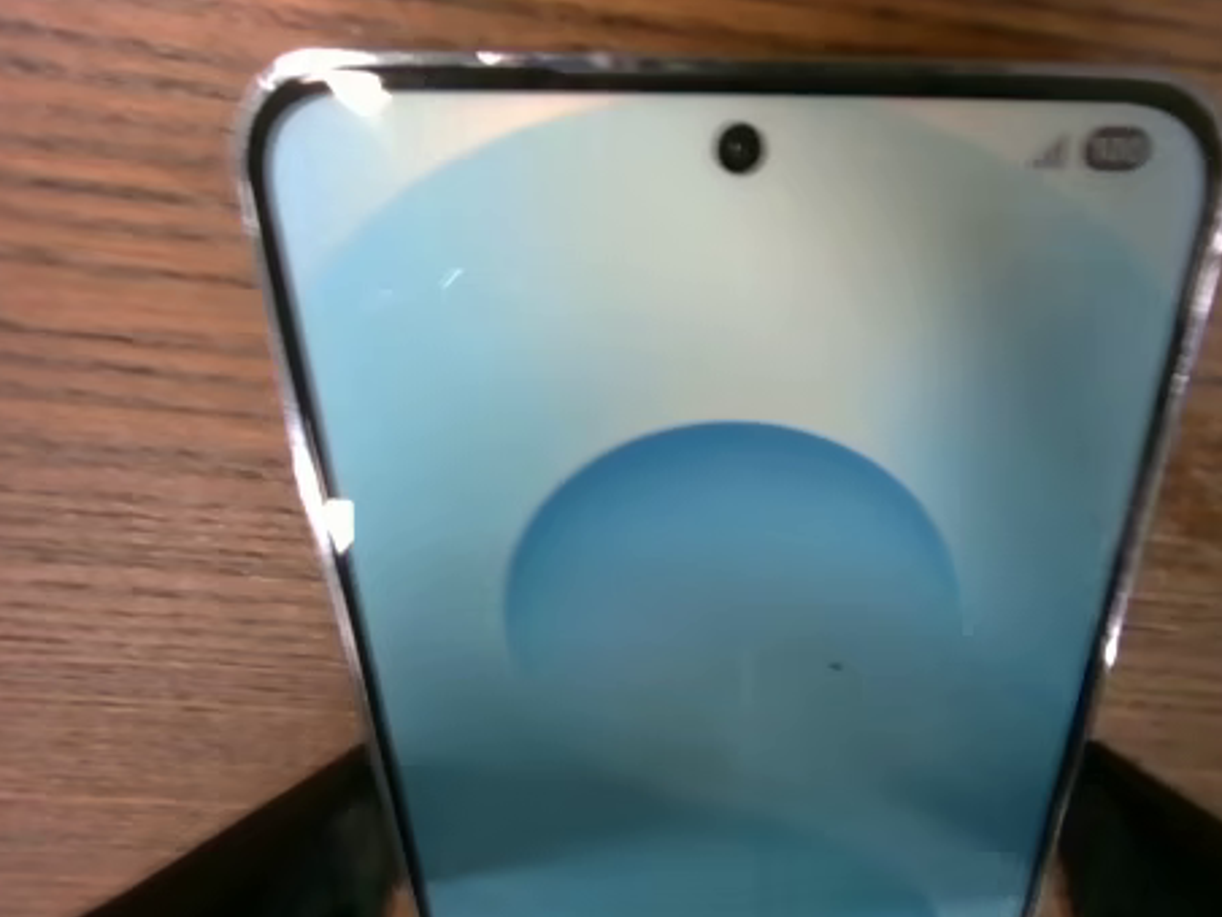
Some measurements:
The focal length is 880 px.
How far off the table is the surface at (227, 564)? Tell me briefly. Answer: Its height is 0.0 inches.
